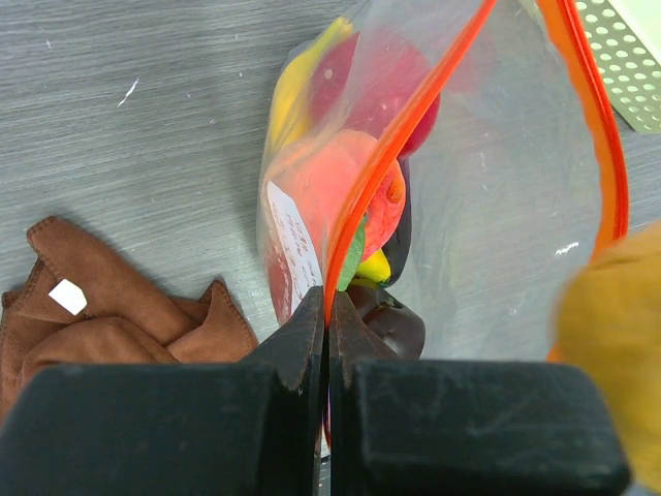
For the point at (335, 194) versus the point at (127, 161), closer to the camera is the point at (335, 194).
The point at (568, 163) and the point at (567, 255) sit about 101 mm from each other.
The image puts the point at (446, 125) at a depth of 371 mm.
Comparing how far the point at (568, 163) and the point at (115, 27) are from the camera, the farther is the point at (568, 163).
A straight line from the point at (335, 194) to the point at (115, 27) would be 235 mm long.
